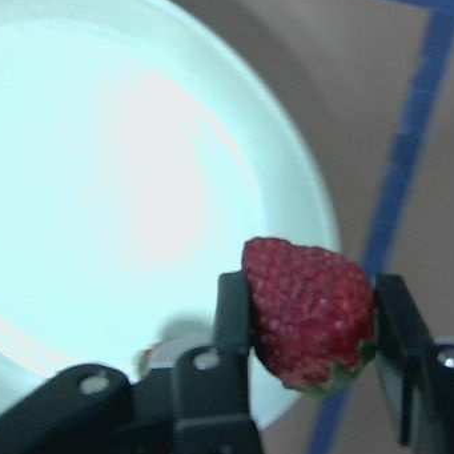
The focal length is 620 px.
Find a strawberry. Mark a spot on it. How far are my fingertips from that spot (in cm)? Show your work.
Where the fingertips would meet: at (314, 313), depth: about 15.9 cm
Strawberry: at (313, 294), depth: about 14.5 cm
Ahead = object depth - fingertip depth = 14.5 - 15.9 = -1.4 cm
Right of the fingertips: about -0.1 cm
Down from the fingertips: about -0.8 cm
Straight-line distance = sqrt(ahead^2 + right^2 + down^2) = sqrt((-1.4)^2 + (-0.1)^2 + (-0.8)^2) = 1.6 cm
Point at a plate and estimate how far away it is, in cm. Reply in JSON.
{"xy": [59, 157], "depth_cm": 22.9}
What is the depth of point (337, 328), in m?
0.140
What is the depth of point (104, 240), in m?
0.237
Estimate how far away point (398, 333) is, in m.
0.126
